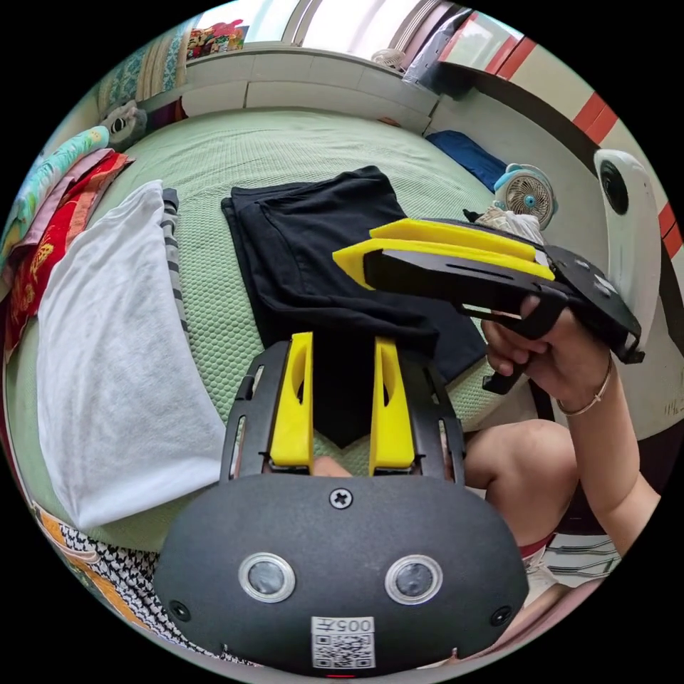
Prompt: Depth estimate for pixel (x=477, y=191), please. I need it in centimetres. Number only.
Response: 56.2

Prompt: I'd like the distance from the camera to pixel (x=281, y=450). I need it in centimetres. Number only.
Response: 6.4

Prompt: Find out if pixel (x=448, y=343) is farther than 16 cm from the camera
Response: yep

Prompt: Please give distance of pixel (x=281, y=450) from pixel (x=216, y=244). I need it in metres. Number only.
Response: 0.247

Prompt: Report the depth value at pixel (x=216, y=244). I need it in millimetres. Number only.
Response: 194

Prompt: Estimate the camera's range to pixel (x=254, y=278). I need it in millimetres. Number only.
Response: 191

